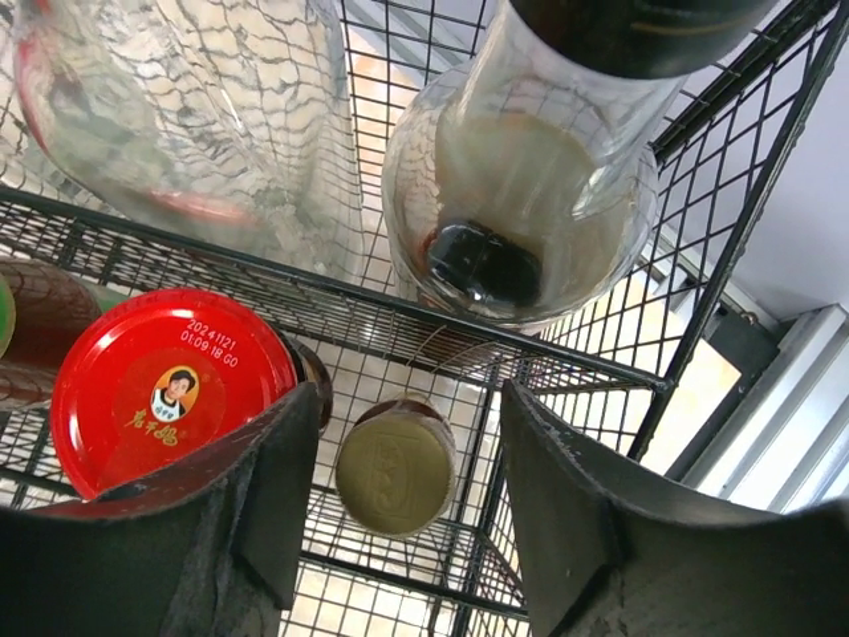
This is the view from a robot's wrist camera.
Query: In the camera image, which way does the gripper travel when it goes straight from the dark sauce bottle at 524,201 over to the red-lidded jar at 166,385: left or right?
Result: left
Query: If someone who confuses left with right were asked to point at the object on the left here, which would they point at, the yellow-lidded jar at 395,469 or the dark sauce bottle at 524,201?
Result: the dark sauce bottle
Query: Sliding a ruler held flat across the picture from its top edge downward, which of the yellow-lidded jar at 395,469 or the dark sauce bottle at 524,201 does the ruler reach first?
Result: the dark sauce bottle
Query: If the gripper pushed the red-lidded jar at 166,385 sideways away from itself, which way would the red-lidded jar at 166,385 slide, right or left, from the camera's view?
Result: left
